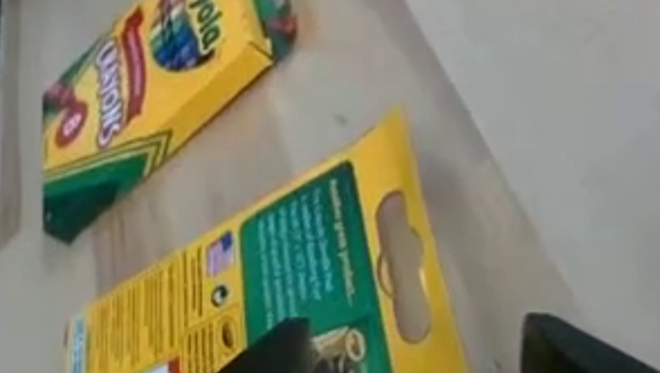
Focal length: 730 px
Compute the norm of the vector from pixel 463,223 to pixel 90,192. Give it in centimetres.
13.3 cm.
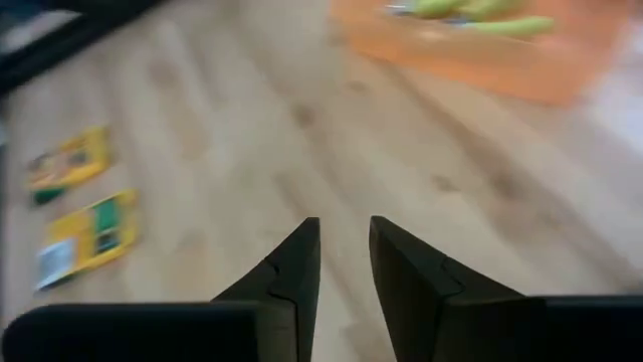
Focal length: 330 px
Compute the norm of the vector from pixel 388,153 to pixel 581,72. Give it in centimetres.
19.4 cm.
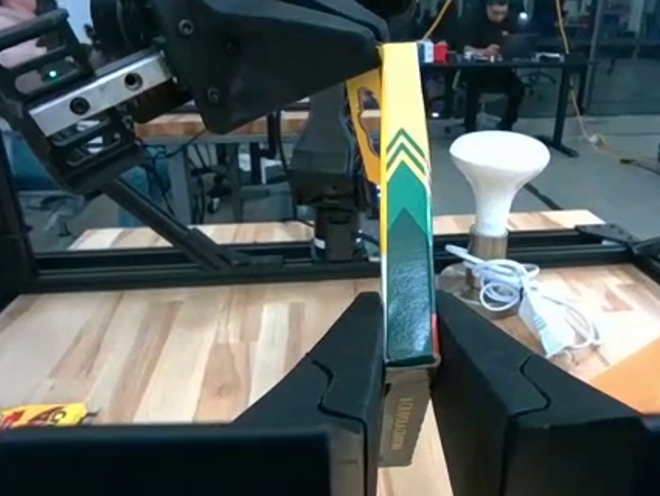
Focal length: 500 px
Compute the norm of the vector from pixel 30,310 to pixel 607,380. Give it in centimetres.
54.9 cm.
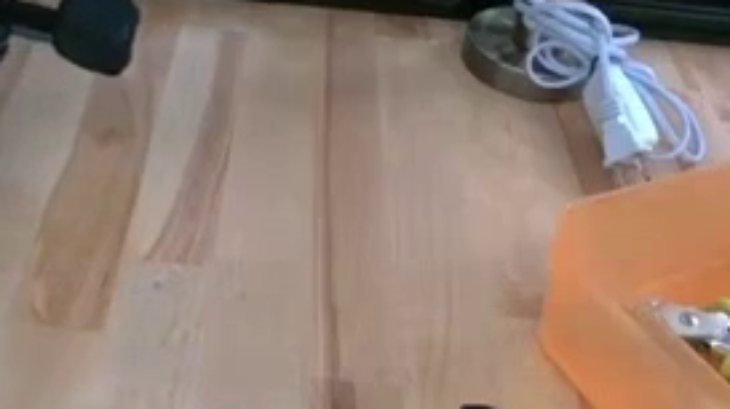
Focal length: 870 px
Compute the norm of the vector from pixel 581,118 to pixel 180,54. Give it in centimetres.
25.5 cm.
